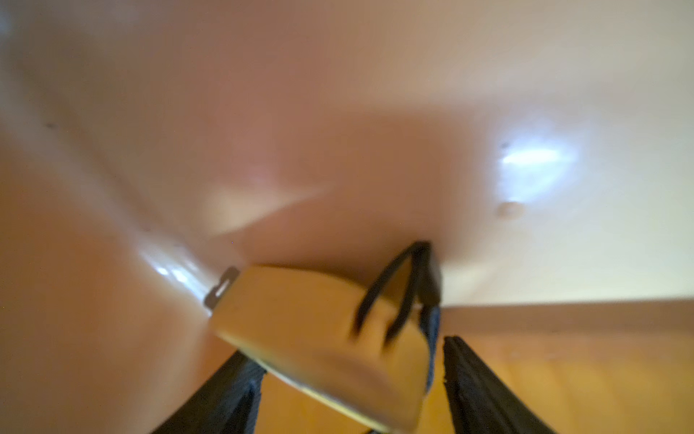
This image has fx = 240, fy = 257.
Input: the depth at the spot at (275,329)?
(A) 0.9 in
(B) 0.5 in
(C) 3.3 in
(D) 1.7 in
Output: C
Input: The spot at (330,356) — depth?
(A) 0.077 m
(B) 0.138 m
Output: A
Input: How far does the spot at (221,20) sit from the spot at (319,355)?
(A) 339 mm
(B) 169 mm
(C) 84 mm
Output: C
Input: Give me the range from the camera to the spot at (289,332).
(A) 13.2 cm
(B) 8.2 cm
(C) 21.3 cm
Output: B
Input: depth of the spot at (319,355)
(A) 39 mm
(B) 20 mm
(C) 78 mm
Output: C
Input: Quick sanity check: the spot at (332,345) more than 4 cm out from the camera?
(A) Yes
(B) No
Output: A
